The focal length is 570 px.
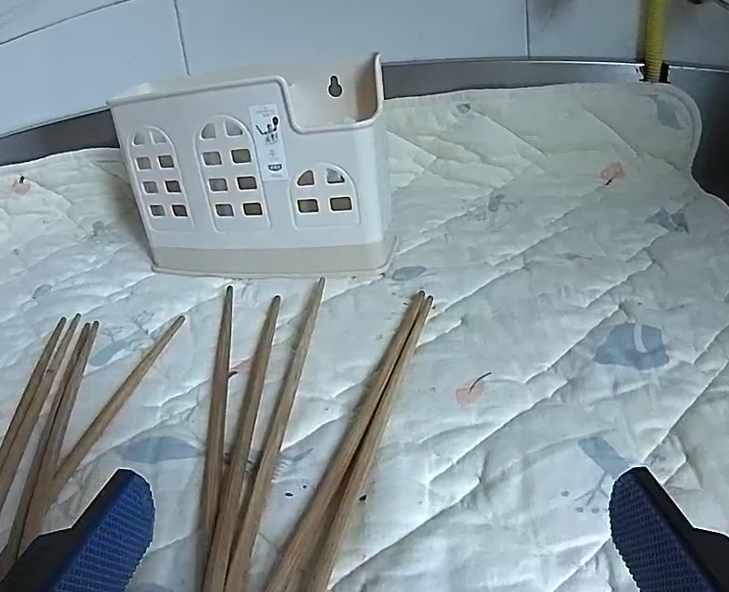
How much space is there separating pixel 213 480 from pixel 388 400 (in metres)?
0.09

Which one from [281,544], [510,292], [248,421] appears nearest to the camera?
[281,544]

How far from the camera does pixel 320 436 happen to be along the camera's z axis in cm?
26.5

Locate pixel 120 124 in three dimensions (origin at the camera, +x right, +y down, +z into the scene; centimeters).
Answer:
(-17.5, -12.4, 37.1)

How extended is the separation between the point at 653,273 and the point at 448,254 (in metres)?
0.15

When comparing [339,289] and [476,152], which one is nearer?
[339,289]

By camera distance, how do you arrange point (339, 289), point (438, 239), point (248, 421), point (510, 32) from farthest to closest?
point (510, 32), point (438, 239), point (339, 289), point (248, 421)

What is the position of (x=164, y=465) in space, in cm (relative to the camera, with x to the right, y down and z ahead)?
(-9.8, 8.2, 25.7)

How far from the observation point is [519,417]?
25.7 centimetres

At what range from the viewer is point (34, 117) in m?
0.55

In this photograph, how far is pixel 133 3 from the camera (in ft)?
1.58

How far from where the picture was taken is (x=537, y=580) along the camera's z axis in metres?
0.18

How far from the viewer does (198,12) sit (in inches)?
19.18

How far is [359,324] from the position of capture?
0.34m

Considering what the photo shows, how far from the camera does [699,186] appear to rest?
490mm

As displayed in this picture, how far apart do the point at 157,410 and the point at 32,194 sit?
407mm

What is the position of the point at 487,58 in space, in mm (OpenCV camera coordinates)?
(113, -222, 491)

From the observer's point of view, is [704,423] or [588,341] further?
[588,341]

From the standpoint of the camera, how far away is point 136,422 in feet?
0.94

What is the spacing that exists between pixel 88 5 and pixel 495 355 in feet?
1.70

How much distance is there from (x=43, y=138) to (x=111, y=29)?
141mm

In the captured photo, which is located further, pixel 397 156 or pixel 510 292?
pixel 397 156

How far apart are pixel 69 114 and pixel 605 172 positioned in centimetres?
56.0
